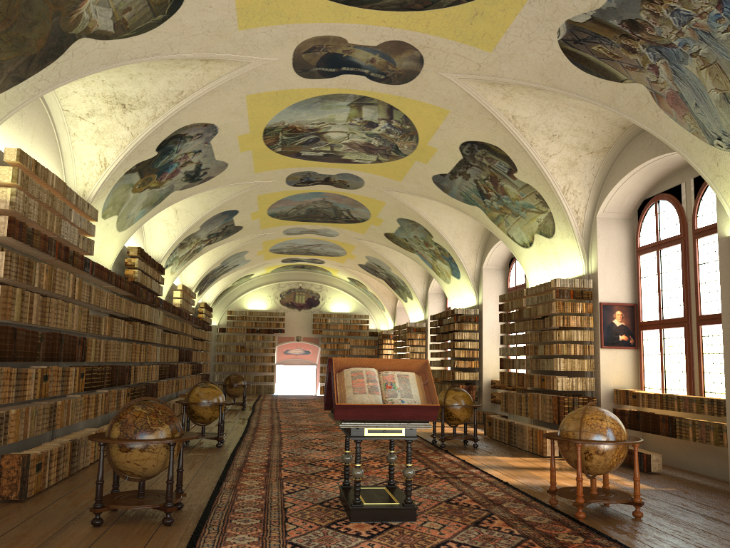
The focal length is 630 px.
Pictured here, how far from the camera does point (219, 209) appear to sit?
20309 millimetres

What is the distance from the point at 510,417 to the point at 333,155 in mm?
10531

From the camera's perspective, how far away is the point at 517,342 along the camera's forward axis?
16.0 metres

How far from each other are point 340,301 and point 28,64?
1224 inches

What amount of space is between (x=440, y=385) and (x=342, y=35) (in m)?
14.9

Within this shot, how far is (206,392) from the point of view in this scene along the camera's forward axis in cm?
1402

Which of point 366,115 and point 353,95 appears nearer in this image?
point 353,95

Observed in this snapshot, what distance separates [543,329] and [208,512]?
9462 millimetres

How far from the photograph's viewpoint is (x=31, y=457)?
8.54 m

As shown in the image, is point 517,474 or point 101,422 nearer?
point 517,474

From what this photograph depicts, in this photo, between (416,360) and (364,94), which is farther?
(364,94)

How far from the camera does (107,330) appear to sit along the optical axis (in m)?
13.7

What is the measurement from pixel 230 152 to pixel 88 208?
455 centimetres

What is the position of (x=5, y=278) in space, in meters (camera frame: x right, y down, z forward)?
(-4.95, -0.11, 8.70)

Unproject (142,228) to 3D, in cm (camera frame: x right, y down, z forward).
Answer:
(-697, -181, 1976)

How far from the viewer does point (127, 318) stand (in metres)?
16.9

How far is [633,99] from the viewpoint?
10061 millimetres

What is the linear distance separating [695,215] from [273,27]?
8459 mm

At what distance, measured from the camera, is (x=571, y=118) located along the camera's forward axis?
1250 centimetres

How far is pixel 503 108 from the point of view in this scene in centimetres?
1251

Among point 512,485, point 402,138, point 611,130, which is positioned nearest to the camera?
point 512,485

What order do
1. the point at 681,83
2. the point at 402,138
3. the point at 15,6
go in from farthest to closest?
the point at 402,138 → the point at 681,83 → the point at 15,6

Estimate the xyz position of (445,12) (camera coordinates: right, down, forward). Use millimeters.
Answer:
(1264, -4317, 9961)
